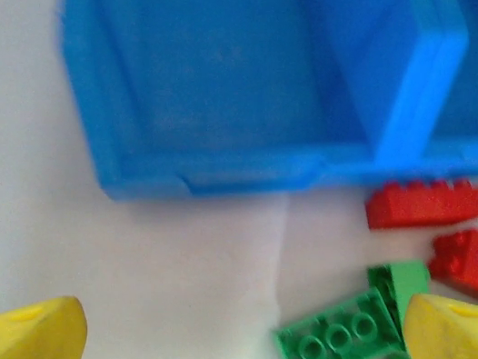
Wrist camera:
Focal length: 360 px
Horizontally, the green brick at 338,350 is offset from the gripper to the right.
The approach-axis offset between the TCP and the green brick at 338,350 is 0.061 metres.
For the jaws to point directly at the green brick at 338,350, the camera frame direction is down.
